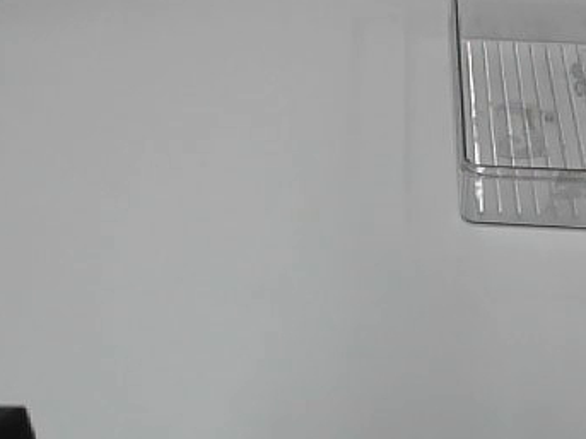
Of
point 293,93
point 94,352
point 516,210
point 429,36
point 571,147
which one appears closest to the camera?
point 94,352

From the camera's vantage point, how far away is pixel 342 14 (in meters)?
0.60

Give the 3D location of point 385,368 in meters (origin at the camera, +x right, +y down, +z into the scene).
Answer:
(0.045, 0.073, 0.409)

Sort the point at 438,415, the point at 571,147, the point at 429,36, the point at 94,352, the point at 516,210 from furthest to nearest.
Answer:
the point at 429,36 > the point at 571,147 > the point at 516,210 > the point at 94,352 > the point at 438,415

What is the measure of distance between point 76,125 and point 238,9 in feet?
0.50

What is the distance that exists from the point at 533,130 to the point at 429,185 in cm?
8.6

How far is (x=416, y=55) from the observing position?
574mm

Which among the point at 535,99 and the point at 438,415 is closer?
the point at 438,415

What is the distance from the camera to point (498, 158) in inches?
20.00

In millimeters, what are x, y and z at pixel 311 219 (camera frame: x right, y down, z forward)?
(11, 0, 477)

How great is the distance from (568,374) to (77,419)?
9.20 inches

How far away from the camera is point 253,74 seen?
0.56 meters

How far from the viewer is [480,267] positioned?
0.45 metres

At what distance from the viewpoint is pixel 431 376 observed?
1.332 ft

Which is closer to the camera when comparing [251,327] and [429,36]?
[251,327]

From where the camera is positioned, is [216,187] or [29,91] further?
[29,91]

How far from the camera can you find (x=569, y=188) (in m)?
0.45

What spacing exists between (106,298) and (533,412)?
0.724 feet

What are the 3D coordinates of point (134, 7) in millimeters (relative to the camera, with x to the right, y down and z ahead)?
(-110, -148, 610)

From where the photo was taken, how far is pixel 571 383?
1.315 ft

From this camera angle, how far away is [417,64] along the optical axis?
1.866ft

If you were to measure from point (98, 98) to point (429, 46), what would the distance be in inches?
8.78

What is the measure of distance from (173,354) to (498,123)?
253mm
